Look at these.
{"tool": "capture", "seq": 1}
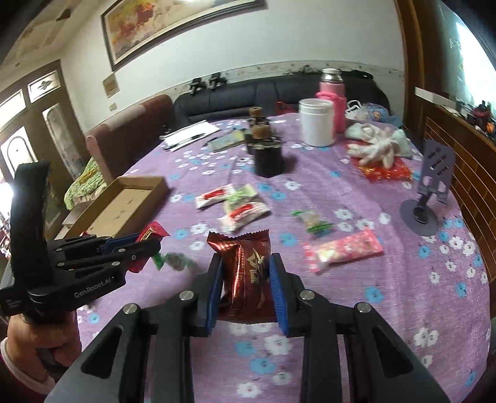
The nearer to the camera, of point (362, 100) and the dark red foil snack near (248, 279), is the dark red foil snack near (248, 279).
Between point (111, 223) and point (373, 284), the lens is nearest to point (373, 284).
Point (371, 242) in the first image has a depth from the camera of 197 mm.
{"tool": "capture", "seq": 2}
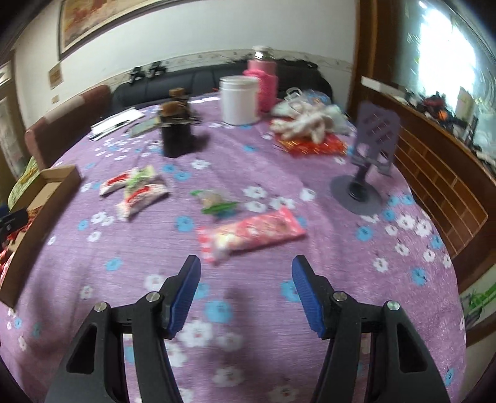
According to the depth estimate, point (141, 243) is 182 mm from the camera.
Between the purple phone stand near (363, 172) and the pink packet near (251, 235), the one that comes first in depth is the pink packet.
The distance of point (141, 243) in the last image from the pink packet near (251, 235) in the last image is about 120 mm.
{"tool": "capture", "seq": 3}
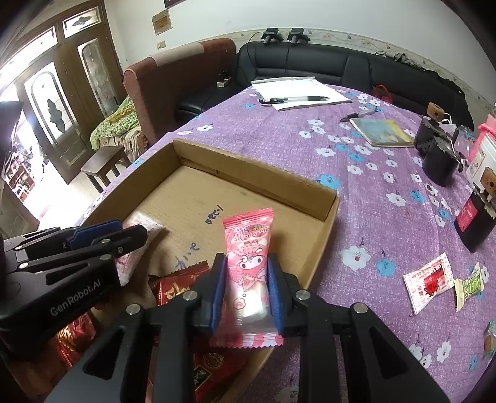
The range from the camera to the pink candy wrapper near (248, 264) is 106 mm.
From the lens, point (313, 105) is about 326 mm away.
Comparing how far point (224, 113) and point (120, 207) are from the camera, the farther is point (224, 113).
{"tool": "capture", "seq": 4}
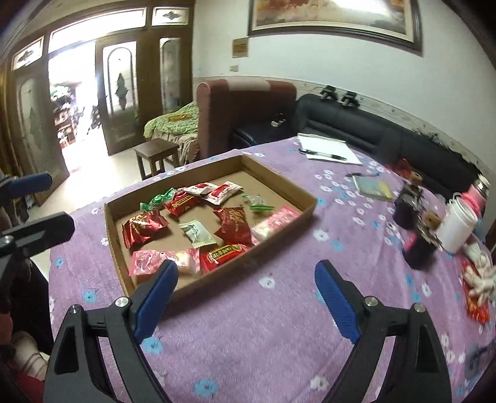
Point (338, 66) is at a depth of 1186 mm.
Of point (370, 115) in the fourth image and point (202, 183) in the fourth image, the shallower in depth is point (202, 183) in the fourth image.
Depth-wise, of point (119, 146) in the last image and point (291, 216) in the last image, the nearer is point (291, 216) in the last image.
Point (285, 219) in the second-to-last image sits 169 mm from the camera.
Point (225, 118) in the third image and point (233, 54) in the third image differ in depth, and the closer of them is point (225, 118) in the third image.
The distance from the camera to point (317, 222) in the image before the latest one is 163 mm.
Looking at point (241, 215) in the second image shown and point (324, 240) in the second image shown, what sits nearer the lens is point (324, 240) in the second image shown.
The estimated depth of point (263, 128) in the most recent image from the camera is 1406 mm.
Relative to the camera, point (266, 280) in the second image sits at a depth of 156 mm.
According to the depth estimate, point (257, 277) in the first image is 107 mm from the camera.
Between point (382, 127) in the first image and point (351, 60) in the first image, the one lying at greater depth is point (351, 60) in the first image.
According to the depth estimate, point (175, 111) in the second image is 269 mm from the camera.
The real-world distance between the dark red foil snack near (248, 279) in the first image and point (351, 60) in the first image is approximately 1776 mm.
